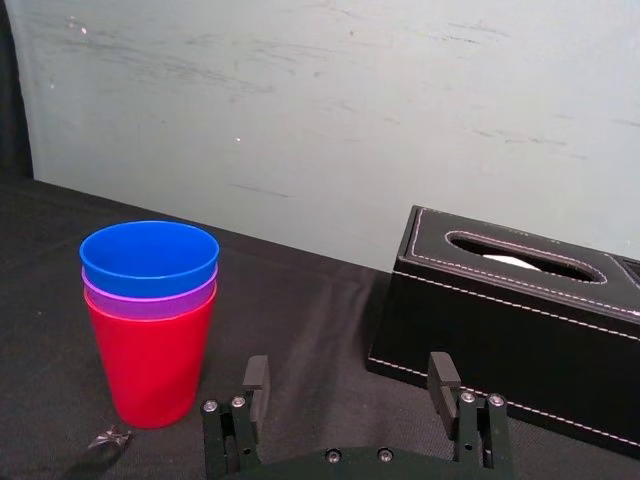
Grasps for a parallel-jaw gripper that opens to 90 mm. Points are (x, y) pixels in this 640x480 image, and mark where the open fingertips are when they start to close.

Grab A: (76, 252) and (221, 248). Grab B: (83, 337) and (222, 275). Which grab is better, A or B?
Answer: B

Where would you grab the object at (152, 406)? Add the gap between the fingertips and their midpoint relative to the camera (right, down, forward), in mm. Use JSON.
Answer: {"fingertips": [[59, 301], [235, 291]], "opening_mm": 84, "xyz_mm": [-88, 26, 204]}

